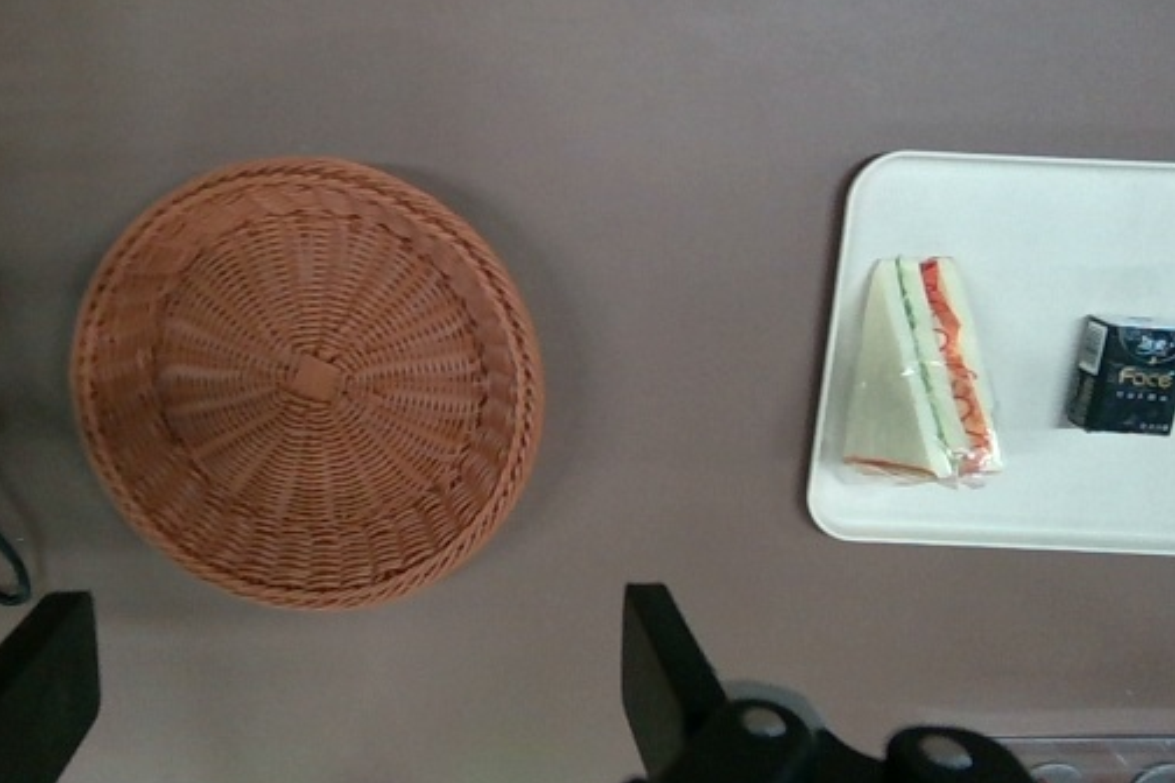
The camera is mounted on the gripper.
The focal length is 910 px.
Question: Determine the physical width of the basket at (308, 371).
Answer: ~0.289 m.

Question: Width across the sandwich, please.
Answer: ~0.075 m.

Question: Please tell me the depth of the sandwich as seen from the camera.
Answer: ~0.541 m.

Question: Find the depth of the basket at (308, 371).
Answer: ~0.596 m.

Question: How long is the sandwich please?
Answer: ~0.141 m.

